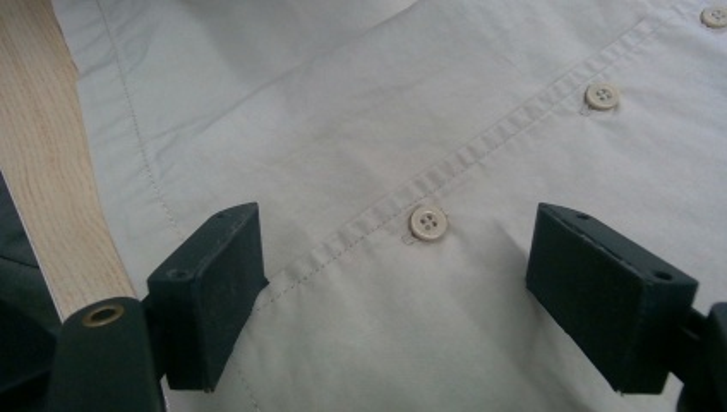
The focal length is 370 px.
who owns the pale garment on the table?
I can't tell who owns it from the photo.
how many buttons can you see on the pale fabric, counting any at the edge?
Three buttons
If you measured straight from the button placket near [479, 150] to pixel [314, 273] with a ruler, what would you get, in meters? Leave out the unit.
0.088
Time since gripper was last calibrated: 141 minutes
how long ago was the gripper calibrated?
141 minutes ago
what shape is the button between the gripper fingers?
It's round.
